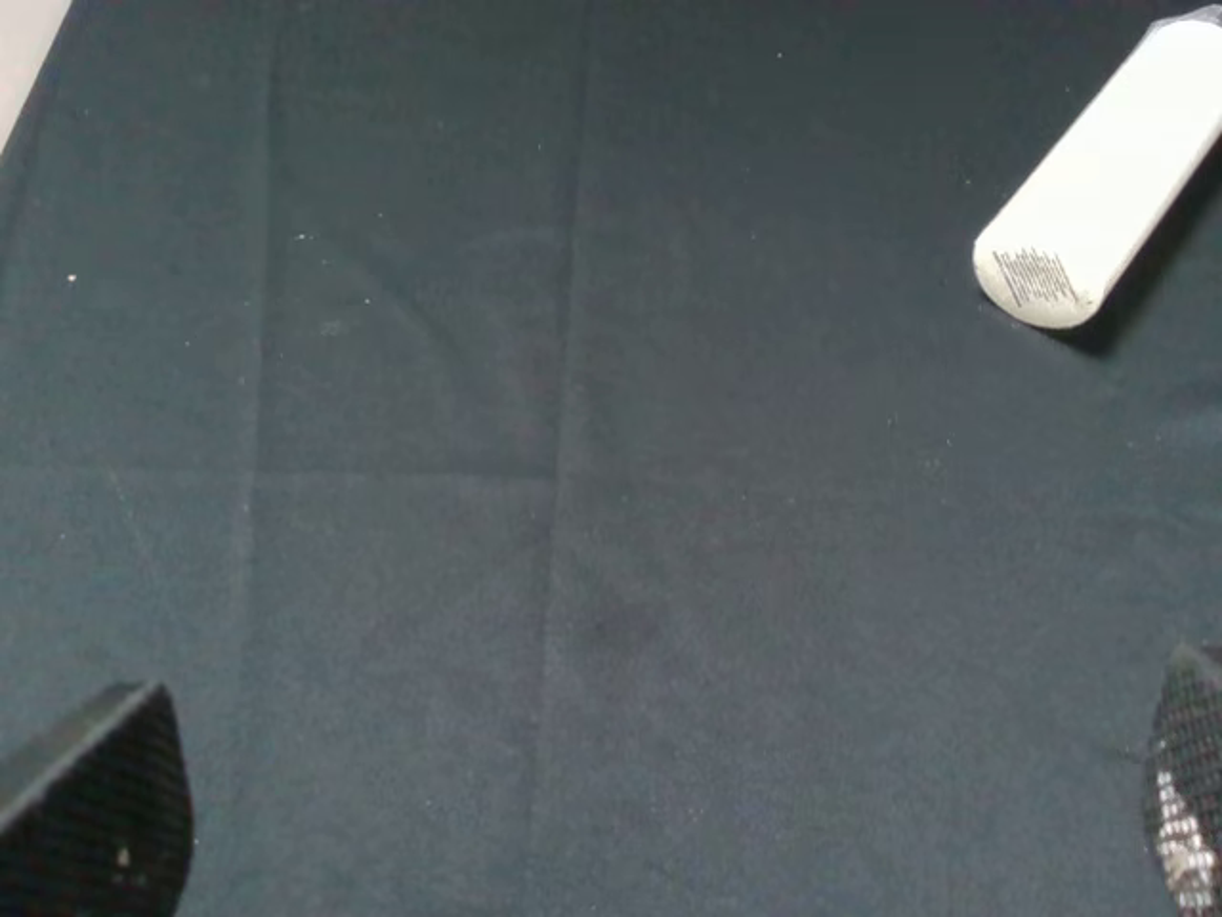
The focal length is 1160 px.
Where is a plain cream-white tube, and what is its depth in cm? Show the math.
Location: (1062, 239)
Endpoints: (1071, 124), (1168, 205)
Size in the image = √((1168 − 1071)² + (205 − 124)²) = 126 px
True size ≈ 4.8 cm
Distance from the camera = focal length × true size / size in the image = 1160 × 4.8 / 126 = 44.2 cm
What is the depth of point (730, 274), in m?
0.459
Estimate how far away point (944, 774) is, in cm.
35.6
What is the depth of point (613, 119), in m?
0.503
